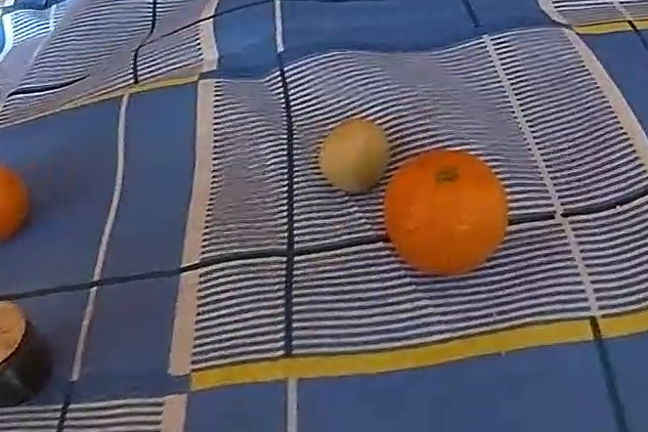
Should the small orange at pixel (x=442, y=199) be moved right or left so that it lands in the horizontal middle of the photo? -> Left
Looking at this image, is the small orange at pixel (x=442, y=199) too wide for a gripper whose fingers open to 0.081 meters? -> No
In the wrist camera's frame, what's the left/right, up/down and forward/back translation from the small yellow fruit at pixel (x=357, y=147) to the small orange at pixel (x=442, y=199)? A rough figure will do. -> Right 0.02 meters, down 0.02 meters and back 0.04 meters
